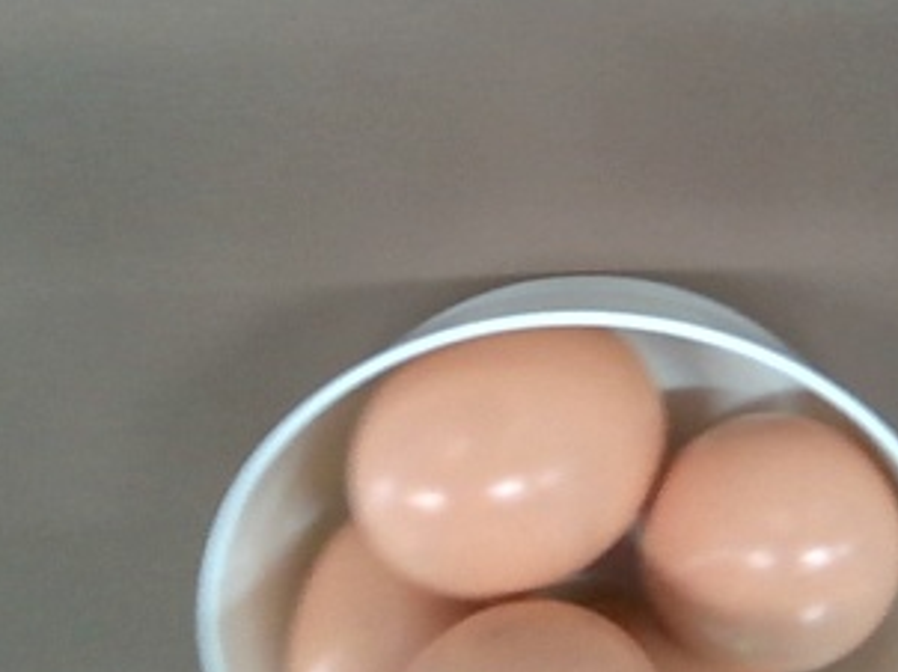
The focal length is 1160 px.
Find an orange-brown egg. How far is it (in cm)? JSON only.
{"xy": [501, 459], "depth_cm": 16.1}
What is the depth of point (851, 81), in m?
0.181
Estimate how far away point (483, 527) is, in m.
0.162
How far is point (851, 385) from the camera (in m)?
0.204
